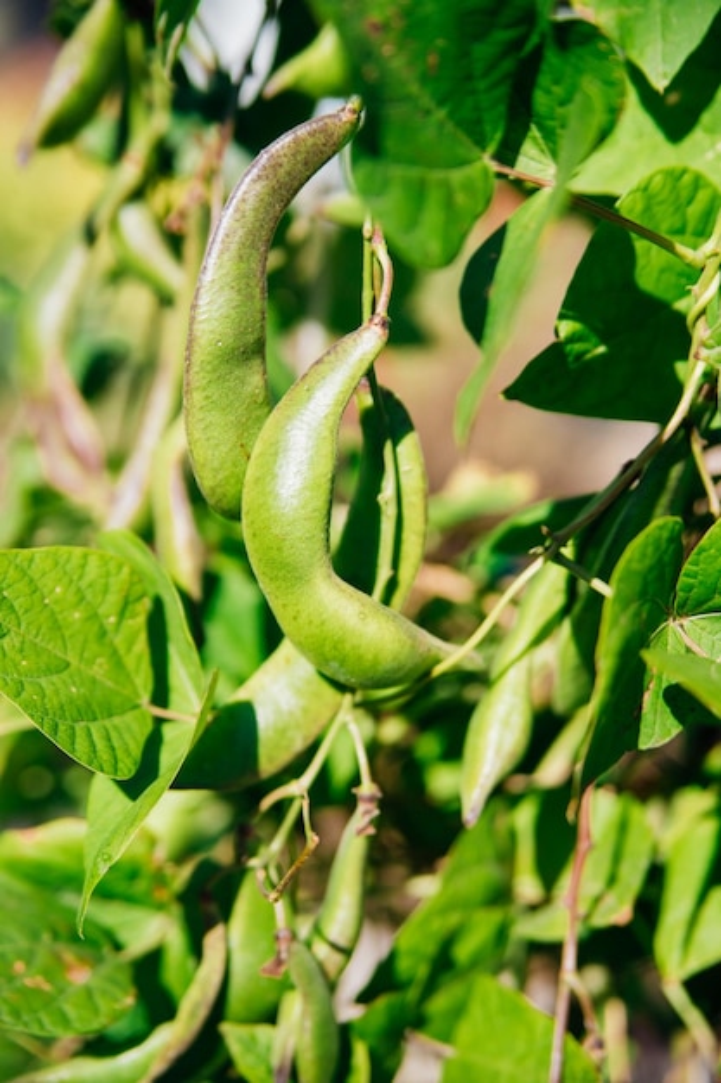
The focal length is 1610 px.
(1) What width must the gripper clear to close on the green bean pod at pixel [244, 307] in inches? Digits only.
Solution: 0.6
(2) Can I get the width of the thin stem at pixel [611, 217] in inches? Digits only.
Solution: 0.1
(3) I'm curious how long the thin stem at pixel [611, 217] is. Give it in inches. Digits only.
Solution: 2.1
